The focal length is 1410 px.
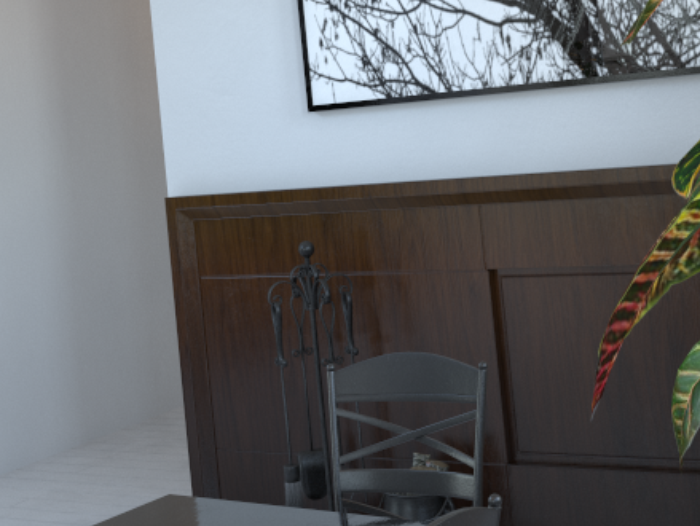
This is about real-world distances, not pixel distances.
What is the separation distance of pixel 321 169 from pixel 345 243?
0.28m

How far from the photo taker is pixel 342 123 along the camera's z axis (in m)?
5.06

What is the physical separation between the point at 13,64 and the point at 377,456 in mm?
2741

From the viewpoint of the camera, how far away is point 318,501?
5293 millimetres

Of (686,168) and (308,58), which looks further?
(308,58)

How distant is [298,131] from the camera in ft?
16.9

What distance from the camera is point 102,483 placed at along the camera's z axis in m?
6.18

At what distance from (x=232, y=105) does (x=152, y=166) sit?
231 cm

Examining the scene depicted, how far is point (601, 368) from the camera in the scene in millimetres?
3152

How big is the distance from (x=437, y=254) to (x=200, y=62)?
1.21 meters

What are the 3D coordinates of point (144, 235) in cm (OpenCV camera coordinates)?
(-108, -15, 744)

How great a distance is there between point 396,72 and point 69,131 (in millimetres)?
2563

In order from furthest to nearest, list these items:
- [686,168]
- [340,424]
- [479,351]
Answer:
[340,424], [479,351], [686,168]

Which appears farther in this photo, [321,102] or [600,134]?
[321,102]

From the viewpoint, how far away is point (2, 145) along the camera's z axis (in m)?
6.52

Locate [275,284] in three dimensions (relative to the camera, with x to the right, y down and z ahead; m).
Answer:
(-0.26, 0.07, 4.87)

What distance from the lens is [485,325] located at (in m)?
4.86

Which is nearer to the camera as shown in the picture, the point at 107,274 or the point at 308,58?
the point at 308,58

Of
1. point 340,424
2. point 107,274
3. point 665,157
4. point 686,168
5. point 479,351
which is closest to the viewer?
point 686,168

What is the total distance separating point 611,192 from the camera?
4556 millimetres

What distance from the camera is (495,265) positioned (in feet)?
15.8

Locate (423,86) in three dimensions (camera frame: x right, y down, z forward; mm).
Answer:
(253, -605, 4847)

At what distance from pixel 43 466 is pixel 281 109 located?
2.36m
